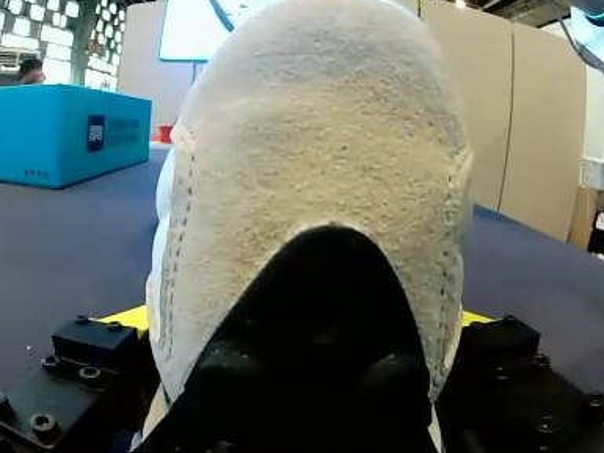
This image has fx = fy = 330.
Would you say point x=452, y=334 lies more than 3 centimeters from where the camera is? Yes.
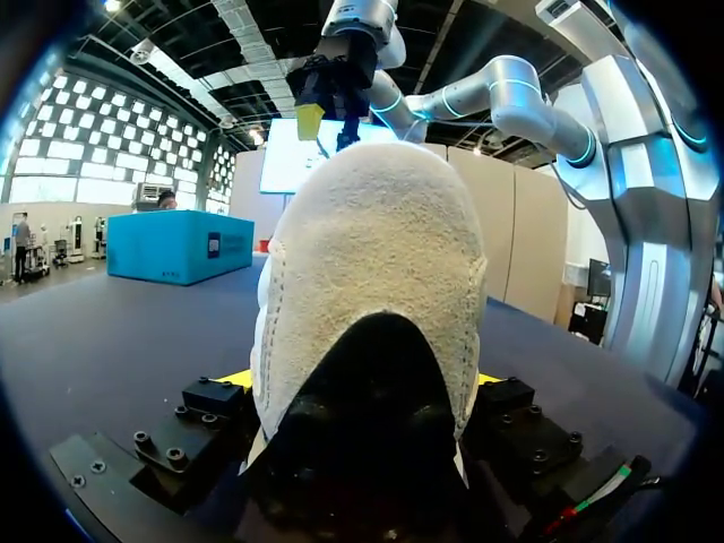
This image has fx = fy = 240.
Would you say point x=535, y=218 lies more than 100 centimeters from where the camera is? Yes.
